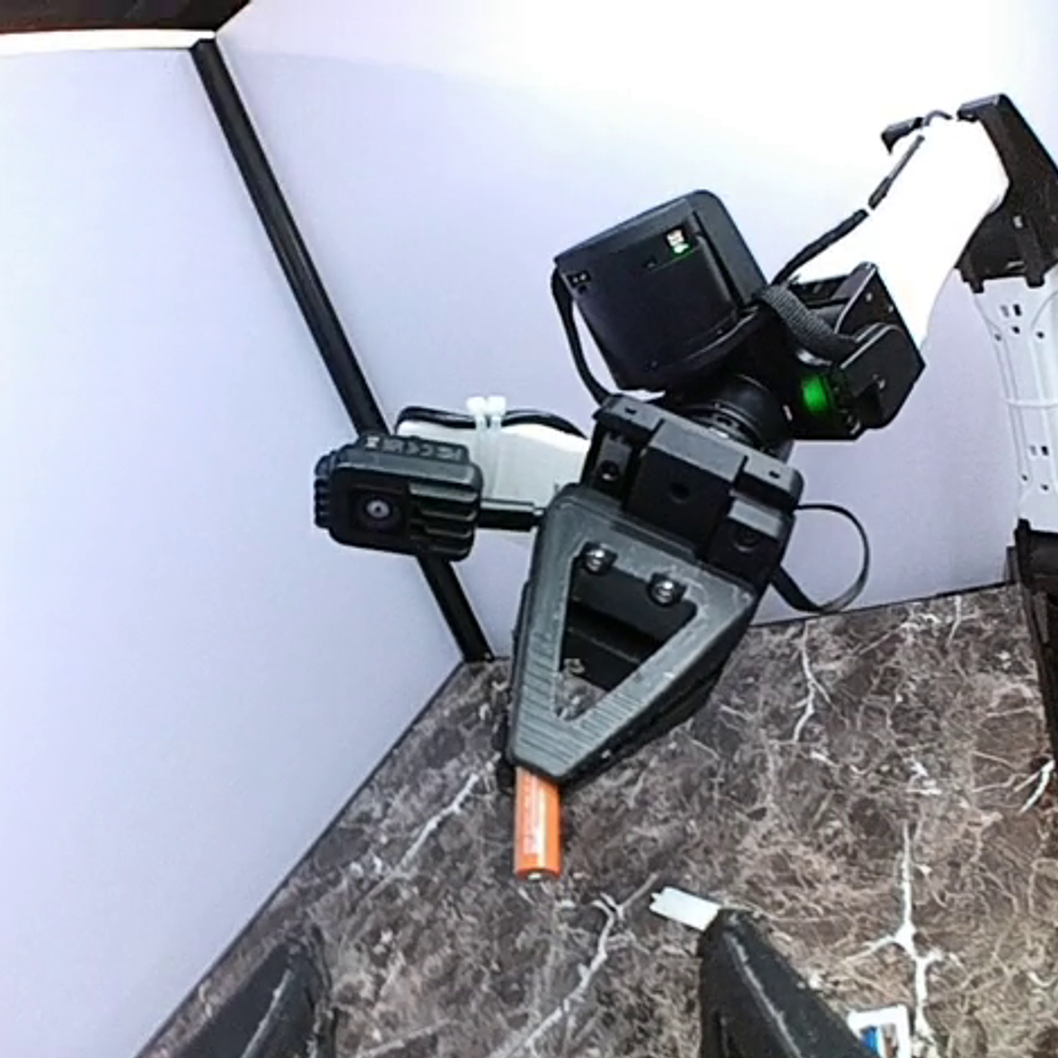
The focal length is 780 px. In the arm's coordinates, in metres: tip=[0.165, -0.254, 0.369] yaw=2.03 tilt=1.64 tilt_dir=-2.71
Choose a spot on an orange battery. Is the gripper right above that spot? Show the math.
Orange battery: pixel (535, 829)
Where the gripper would land: below the picture
Gap right in the picture ≈ -0.010 m
Gap up in the picture ≈ 0.071 m
Picture right, in the arm's axes = (cos(yaw), sin(yaw)) = (cos(2.03), sin(2.03)) = (-0.443, 0.896)
Picture up, in the arm's axes = (-sin(yaw), cos(yaw)) = (-0.896, -0.443)
Move = gap right × picture right + gap up × picture up = -0.010 × (-0.443, 0.896) + 0.071 × (-0.896, -0.443) = (-0.059, -0.040) m
New position = tip + move = (0.165, -0.254) + (-0.059, -0.040) = (0.106, -0.294) m
Distance to move = √((-0.059)² + (-0.040)²) = 0.071 m
Lined up (within 0.02 m)? 0.071 ≥ 0.02, so no
